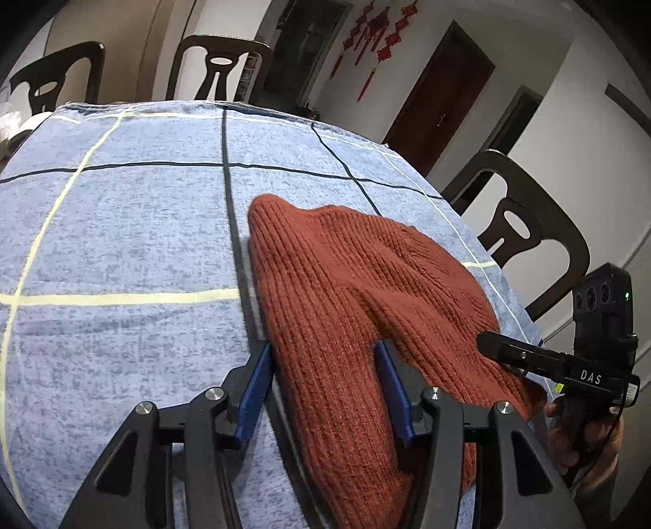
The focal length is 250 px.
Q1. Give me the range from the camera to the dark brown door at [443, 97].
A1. 1.889 metres.

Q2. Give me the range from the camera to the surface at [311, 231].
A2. 0.159 metres.

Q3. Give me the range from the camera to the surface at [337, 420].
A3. 0.088 metres.

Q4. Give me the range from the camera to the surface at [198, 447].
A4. 0.051 metres.

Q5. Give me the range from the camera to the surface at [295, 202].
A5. 0.223 metres.

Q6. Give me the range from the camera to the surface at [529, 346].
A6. 0.133 metres.

